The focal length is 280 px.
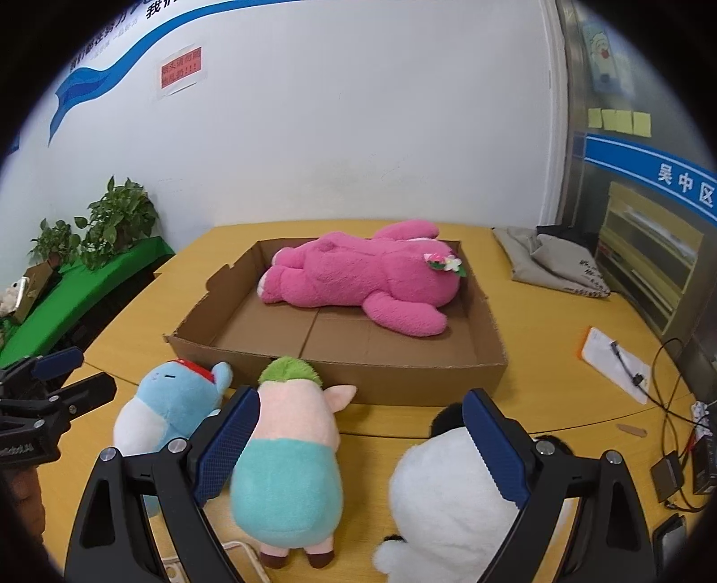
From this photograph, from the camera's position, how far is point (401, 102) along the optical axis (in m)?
0.687

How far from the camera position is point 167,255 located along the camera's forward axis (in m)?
1.087

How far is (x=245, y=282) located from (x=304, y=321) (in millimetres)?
174

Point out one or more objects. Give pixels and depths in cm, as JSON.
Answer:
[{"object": "white panda plush", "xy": [453, 507], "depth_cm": 14.3}, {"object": "pink-and-teal plush", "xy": [291, 467], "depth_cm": 18.3}]

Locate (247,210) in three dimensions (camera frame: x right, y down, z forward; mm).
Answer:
(-441, -392, 964)

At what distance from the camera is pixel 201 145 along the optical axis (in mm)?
802

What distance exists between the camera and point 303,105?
0.717 metres

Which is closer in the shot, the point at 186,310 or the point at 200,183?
the point at 186,310

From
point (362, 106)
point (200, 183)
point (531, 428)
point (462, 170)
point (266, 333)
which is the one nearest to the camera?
point (531, 428)

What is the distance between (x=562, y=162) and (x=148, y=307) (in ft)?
4.502

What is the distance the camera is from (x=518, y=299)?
520mm

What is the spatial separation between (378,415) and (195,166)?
1120 mm

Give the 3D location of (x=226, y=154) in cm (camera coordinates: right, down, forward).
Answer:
(-50.3, -58.6, 83.0)

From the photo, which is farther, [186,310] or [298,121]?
[298,121]

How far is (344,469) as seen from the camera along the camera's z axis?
26.7cm

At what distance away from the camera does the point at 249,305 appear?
51.2 centimetres

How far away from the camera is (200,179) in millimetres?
889

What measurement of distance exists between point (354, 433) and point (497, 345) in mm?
205
